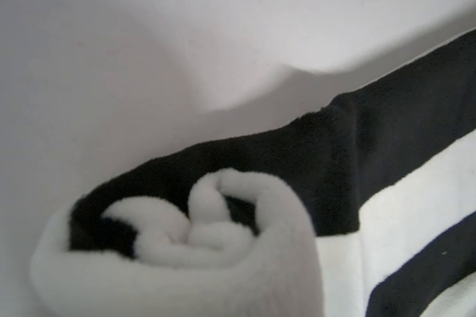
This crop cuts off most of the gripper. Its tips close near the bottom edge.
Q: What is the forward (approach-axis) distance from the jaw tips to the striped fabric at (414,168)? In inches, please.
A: To be level with the striped fabric at (414,168), the gripper must still advance 2.5 in.
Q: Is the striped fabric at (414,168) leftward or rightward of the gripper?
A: The striped fabric at (414,168) is positioned to the gripper's right.
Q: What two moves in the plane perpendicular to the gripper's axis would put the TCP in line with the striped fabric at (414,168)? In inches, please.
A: The in-plane displacement from the gripper axis to the striped fabric at (414,168) amounts to 4.8 in right and 1.1 in up.
